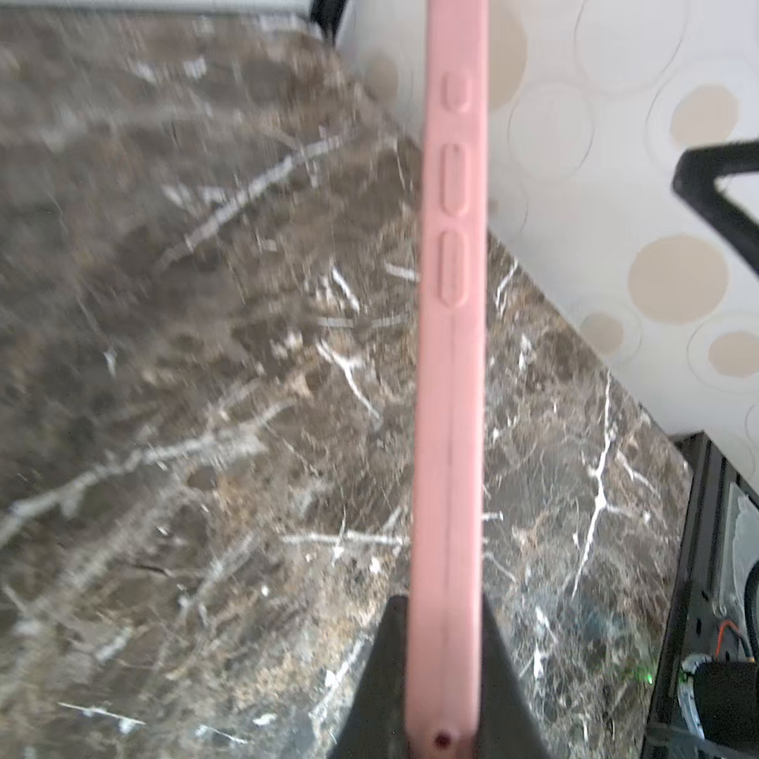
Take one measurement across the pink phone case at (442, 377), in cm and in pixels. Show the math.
Actual size ≈ 1.0 cm
Opposite edges: (418, 377), (483, 378)
Apparent size = √((483 - 418)² + (378 - 377)²) = 65 px
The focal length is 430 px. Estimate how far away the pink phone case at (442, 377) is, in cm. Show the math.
Depth = focal length × actual size / apparent size = 430 × 1.0 / 65 = 6.6 cm
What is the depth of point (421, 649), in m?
0.061
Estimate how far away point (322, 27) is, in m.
0.555
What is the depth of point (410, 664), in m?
0.060
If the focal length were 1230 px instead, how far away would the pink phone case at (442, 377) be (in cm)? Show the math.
Depth = focal length × actual size / apparent size = 1230 × 1.0 / 65 = 18.9 cm
